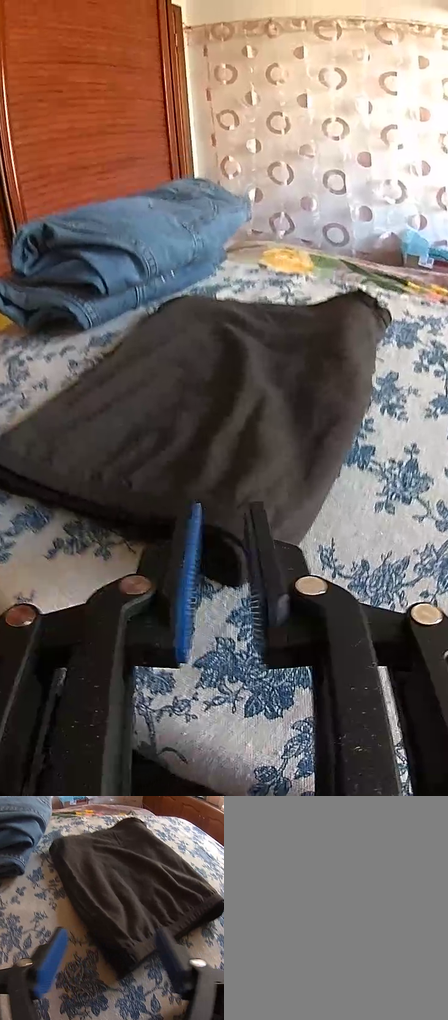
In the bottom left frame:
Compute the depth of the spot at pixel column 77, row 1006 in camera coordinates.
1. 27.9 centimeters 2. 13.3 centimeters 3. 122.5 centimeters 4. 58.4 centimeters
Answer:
2. 13.3 centimeters
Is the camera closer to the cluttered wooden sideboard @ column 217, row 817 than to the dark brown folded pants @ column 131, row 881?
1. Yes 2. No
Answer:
2. No
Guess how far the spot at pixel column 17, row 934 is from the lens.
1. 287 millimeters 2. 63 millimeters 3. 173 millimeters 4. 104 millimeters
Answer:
3. 173 millimeters
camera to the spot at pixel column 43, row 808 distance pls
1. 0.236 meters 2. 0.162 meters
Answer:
1. 0.236 meters
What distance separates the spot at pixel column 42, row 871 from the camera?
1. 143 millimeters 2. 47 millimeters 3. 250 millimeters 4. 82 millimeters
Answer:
3. 250 millimeters
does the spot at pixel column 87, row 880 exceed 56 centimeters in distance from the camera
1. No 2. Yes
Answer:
1. No
